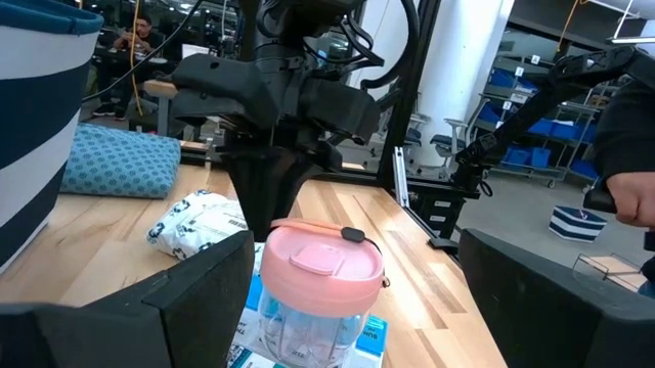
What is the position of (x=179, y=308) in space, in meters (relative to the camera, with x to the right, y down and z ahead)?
(-0.029, 0.023, 0.063)

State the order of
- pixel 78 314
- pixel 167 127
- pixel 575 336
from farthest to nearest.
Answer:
pixel 167 127, pixel 575 336, pixel 78 314

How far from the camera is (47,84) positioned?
22.1 cm

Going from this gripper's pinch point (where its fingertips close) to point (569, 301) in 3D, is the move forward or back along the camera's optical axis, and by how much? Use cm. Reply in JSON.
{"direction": "back", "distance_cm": 4.6}

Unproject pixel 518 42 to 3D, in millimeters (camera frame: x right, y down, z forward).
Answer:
(2718, -2098, 4727)

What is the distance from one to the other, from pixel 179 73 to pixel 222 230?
0.234 metres

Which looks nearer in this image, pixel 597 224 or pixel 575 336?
pixel 575 336

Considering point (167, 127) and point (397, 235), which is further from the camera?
point (167, 127)

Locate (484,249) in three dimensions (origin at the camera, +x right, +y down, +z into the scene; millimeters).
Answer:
(43, 17, 92)

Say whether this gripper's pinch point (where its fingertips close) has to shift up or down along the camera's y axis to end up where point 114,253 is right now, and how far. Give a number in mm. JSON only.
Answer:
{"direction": "down", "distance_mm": 58}

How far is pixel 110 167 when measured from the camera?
1.679 feet

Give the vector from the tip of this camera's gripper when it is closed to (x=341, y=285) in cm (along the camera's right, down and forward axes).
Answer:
(-0.4, 3.5, 7.3)

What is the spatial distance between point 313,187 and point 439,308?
40.1cm

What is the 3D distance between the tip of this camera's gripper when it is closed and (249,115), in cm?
12.6

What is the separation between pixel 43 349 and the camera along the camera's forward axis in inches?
1.45

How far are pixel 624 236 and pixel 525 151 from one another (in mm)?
1639

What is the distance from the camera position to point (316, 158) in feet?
0.987

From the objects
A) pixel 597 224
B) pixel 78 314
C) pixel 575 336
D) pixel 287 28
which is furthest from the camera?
pixel 597 224

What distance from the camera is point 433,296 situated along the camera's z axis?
430 mm

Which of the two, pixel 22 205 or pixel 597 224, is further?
pixel 597 224

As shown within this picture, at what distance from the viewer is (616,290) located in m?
0.065

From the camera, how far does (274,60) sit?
0.852 feet

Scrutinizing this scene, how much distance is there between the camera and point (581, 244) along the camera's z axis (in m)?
3.268

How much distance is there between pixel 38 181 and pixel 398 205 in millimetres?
607

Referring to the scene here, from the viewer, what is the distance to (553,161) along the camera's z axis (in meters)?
4.983

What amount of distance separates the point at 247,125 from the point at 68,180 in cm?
42.4

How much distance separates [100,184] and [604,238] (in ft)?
14.965
